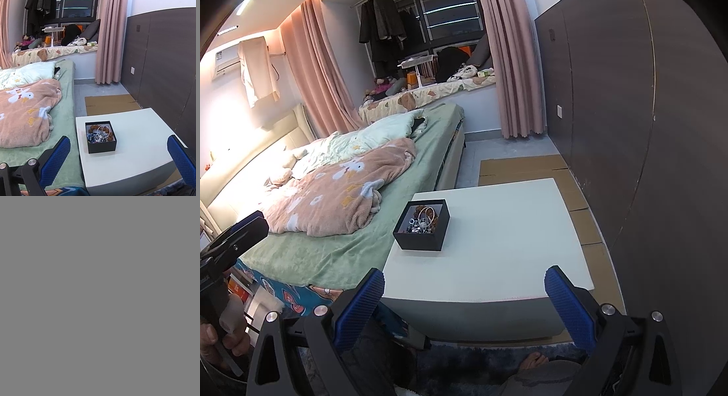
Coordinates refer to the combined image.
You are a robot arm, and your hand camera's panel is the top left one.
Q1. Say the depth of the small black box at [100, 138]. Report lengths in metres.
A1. 0.456 m

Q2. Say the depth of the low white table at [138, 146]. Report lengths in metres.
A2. 0.451 m

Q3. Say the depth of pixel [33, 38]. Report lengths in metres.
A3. 2.233 m

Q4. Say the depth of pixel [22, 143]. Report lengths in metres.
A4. 0.406 m

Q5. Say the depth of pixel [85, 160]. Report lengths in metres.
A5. 0.395 m

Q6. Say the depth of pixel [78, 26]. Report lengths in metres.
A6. 2.367 m

